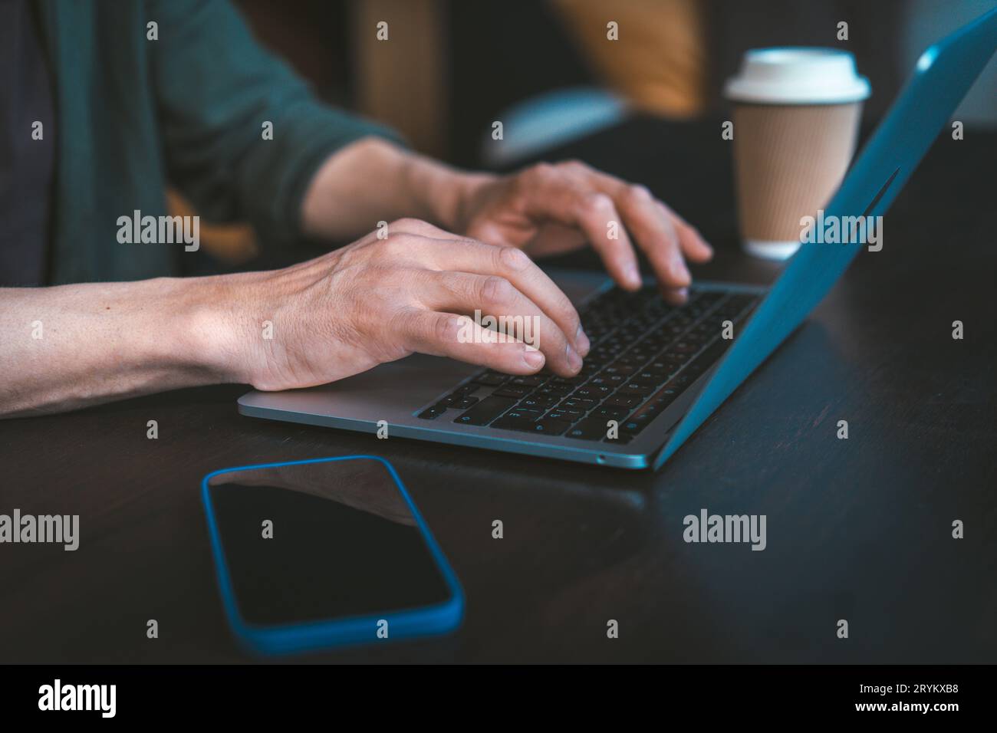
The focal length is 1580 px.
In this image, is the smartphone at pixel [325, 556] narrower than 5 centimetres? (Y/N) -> N
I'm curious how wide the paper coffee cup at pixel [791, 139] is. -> I'd put it at 7.2 centimetres.
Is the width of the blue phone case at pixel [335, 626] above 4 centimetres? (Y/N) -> Y
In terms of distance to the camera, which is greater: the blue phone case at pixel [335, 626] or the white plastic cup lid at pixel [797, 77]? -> Farther: the white plastic cup lid
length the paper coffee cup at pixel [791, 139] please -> Maybe 12.7 centimetres.
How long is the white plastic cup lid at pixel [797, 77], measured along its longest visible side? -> I'd guess 8.0 centimetres.
